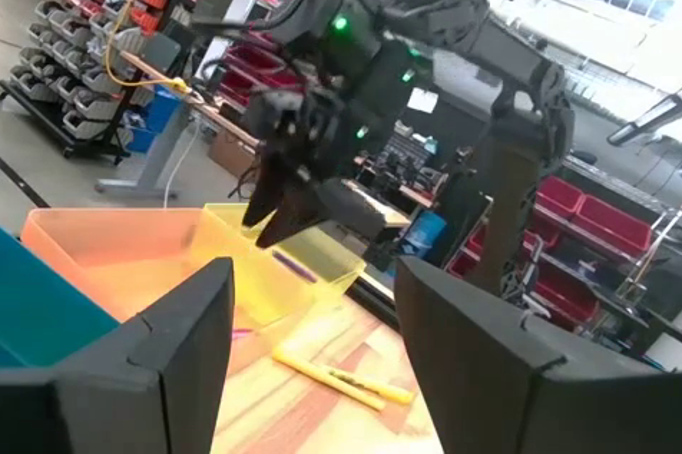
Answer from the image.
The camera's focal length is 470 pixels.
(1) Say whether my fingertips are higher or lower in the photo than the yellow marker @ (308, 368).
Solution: higher
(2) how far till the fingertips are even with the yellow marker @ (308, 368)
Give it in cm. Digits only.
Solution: 30.5
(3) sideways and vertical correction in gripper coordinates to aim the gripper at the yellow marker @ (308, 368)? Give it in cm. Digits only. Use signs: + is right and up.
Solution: (2.3, -28.0)
